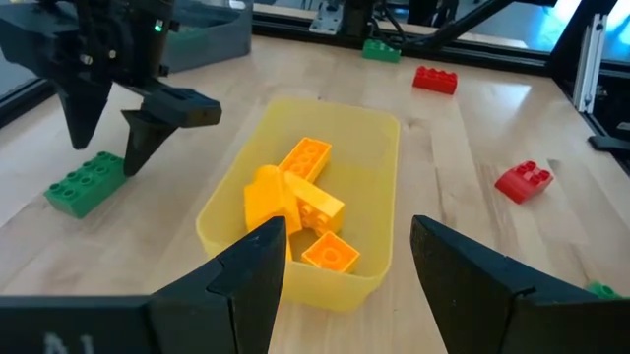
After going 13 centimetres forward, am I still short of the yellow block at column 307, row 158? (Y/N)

Y

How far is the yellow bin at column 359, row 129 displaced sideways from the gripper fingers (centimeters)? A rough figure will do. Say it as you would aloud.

three centimetres to the right

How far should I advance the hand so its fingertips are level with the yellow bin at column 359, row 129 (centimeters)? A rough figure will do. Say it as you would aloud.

twenty-two centimetres

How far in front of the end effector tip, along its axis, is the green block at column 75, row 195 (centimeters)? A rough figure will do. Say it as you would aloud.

fifteen centimetres

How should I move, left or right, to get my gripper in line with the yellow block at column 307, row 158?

left

